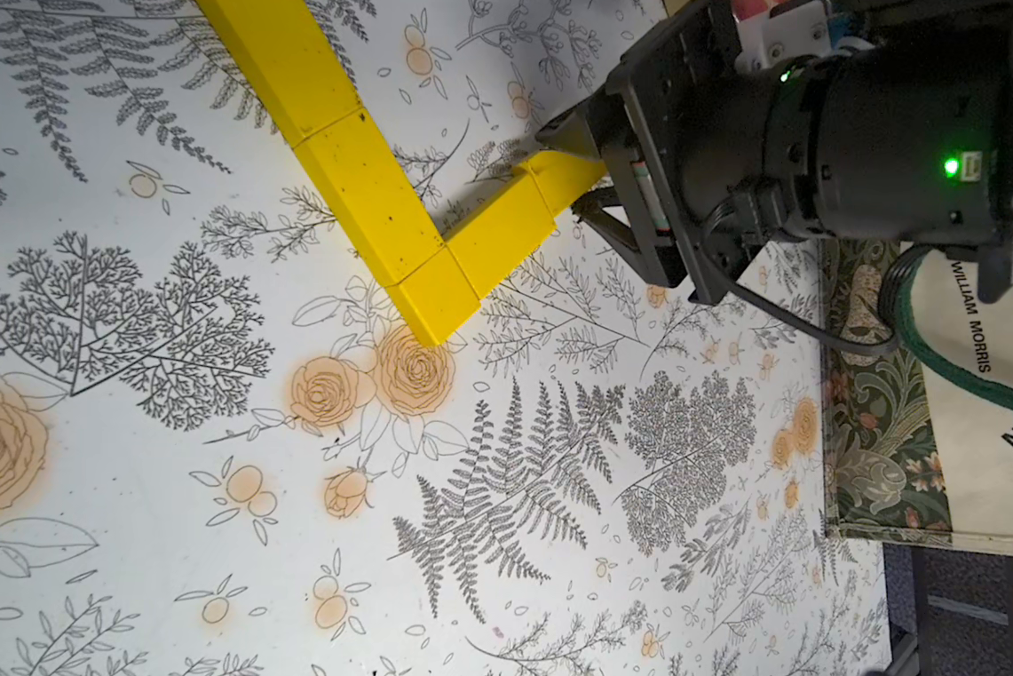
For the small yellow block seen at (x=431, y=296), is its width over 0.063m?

No.

